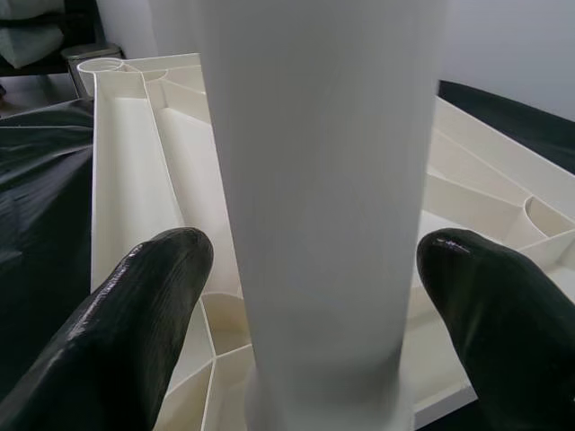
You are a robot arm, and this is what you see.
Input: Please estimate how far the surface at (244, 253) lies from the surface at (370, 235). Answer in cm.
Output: 3.0 cm
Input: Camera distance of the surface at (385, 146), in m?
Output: Roughly 0.065 m.
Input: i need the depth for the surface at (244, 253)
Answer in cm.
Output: Estimated at 8.5 cm.
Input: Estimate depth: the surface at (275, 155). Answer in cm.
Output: That's 6.4 cm.
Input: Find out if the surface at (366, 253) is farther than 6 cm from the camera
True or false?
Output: true
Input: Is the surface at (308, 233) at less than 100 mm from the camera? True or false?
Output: true
